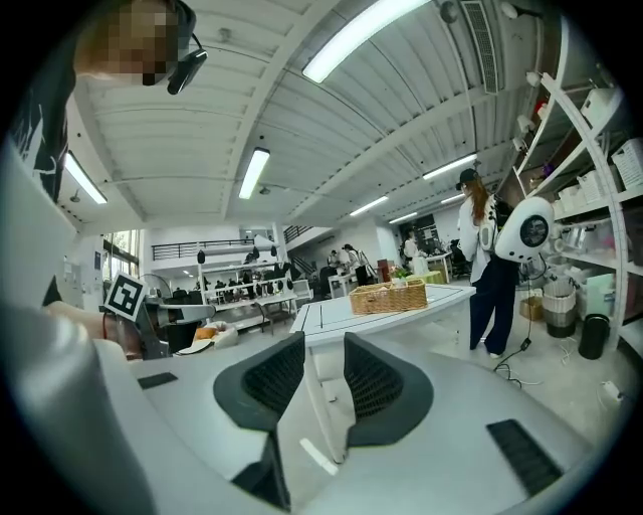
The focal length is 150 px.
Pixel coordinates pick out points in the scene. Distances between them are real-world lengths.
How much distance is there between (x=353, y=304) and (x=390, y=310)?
0.16 meters

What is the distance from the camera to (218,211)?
3305 millimetres

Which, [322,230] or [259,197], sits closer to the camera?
[259,197]

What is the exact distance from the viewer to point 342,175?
288.8cm

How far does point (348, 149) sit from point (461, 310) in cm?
282.4

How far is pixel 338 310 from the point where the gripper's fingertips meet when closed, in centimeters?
70.0

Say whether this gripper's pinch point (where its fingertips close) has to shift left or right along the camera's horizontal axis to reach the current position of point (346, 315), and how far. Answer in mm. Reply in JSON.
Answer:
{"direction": "right", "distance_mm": 106}

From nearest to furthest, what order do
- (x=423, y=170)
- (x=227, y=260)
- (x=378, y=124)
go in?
(x=378, y=124) < (x=423, y=170) < (x=227, y=260)

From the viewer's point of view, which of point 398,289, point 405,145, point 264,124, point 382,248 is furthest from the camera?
point 382,248

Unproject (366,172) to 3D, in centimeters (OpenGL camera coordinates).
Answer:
(95.4, 196.3, -310.4)

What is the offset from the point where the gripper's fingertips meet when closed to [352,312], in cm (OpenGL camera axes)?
(13.7, -19.7, -57.3)

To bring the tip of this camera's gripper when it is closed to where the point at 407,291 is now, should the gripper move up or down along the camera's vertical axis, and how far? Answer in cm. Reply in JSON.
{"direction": "down", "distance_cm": 6.9}

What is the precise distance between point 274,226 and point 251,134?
112.30 inches

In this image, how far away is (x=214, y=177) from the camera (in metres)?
2.19

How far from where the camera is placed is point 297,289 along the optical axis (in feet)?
12.59

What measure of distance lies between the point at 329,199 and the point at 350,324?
162.23 inches

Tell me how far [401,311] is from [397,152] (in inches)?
126.85

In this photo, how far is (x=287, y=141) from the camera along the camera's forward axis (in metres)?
1.92

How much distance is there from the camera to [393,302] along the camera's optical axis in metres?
0.55

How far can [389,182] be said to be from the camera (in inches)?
143.36

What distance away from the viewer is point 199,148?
1.50 m

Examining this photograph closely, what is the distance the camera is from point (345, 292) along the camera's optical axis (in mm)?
4065

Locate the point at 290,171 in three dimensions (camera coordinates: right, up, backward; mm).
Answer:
(-648, 1697, -2665)

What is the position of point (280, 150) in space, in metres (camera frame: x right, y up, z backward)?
(-0.696, 1.740, -2.076)

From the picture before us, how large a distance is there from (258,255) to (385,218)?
468.7 centimetres

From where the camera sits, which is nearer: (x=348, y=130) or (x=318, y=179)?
(x=348, y=130)

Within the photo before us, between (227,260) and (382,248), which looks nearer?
(382,248)
